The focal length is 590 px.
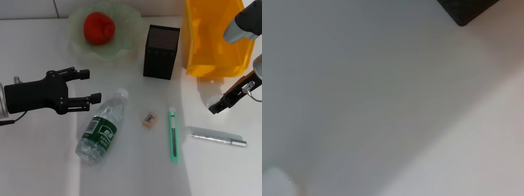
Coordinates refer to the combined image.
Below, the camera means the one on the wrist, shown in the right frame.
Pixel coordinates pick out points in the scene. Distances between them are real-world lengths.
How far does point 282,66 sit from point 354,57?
0.029 metres

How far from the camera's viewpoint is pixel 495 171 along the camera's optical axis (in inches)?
8.55

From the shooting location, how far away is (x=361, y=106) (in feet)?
0.752

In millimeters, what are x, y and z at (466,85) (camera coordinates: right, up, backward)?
(28, 5, -228)

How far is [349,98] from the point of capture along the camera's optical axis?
0.756ft

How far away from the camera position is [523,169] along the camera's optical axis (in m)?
0.216

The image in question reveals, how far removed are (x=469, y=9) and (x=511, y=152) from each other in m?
0.055

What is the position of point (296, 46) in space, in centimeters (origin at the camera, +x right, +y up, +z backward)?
(-3.9, 2.1, -23.9)

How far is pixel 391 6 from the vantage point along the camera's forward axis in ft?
0.790

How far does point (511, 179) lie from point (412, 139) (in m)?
0.039

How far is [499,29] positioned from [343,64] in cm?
6.2

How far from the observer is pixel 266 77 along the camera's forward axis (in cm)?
23.7

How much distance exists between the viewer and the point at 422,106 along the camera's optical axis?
22.7 centimetres

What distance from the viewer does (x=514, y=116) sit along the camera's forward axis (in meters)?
0.223

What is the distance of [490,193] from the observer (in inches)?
8.46

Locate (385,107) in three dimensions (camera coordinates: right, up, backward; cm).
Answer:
(-0.3, -0.4, -22.8)

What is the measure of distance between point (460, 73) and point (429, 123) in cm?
2.3

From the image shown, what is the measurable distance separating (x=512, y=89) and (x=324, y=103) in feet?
0.235
